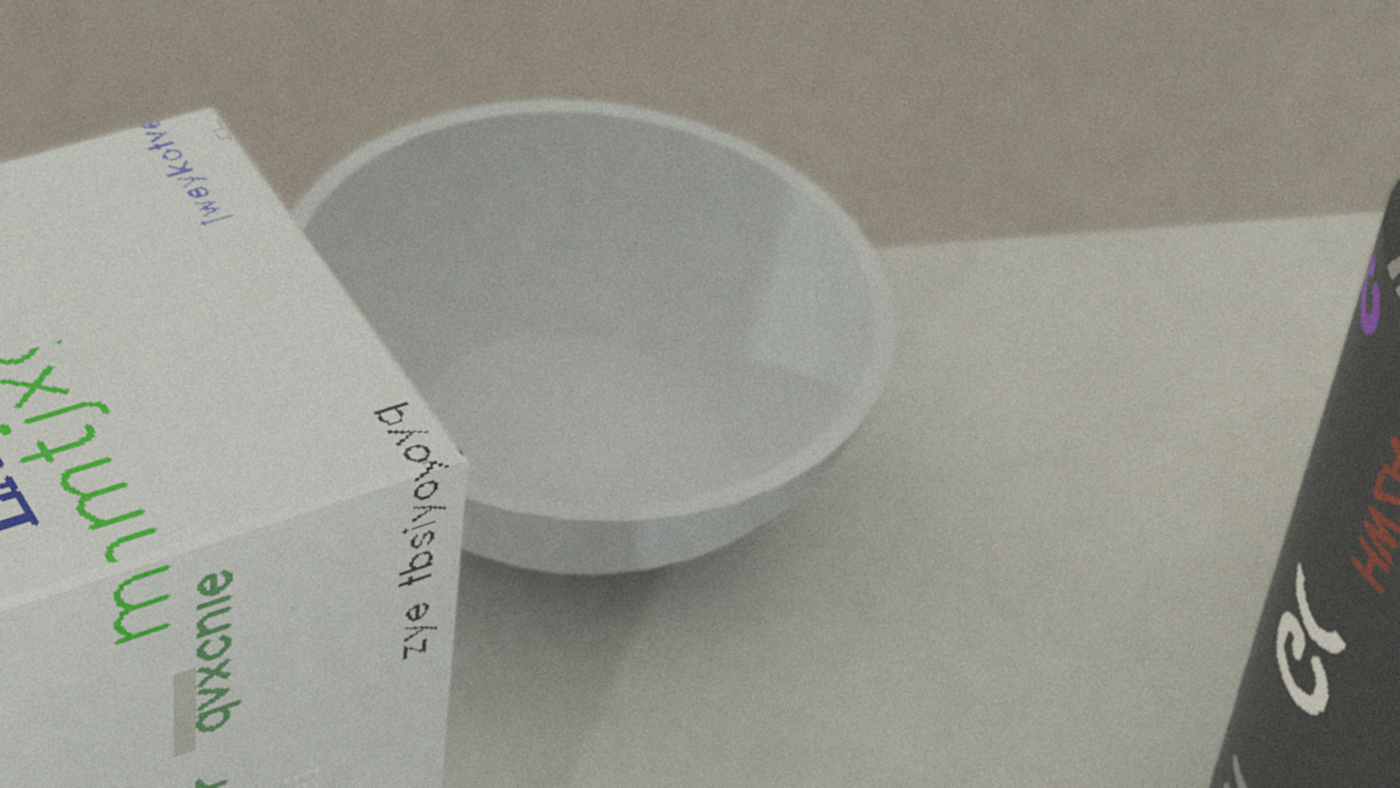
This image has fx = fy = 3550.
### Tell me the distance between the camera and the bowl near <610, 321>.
55.3 centimeters.

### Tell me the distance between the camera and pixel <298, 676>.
37.6 centimeters.

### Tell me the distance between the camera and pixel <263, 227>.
38.9 centimeters.

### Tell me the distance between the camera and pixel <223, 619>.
36.4 centimeters.

